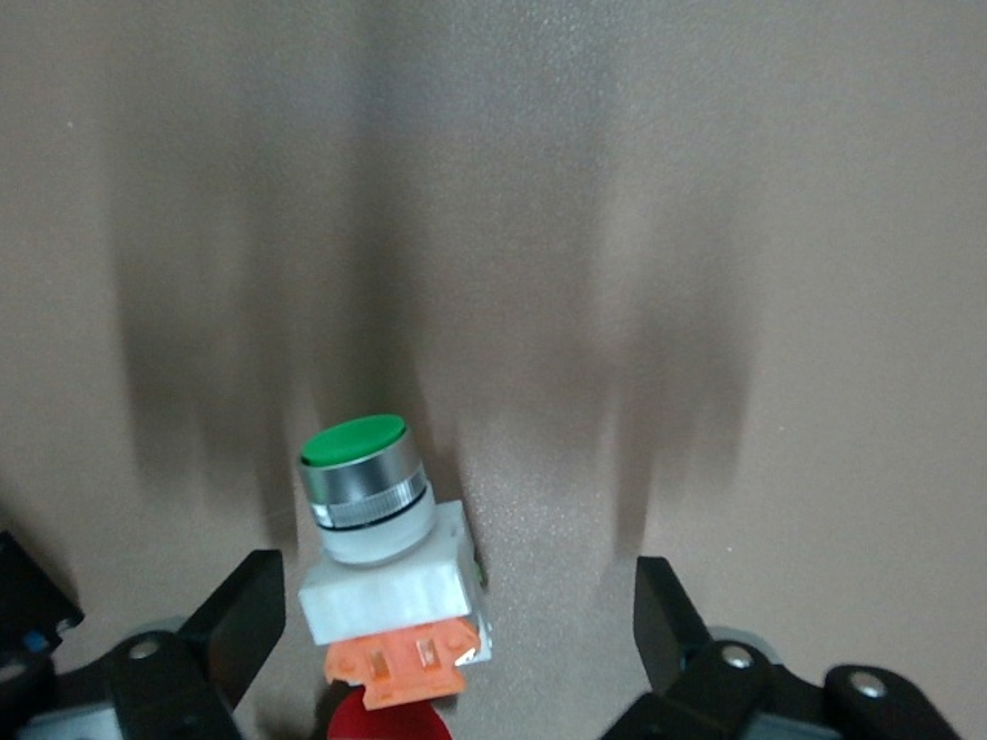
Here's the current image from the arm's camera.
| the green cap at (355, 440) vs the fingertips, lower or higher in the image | higher |
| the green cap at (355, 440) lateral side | left |
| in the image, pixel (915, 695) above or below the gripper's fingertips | below |
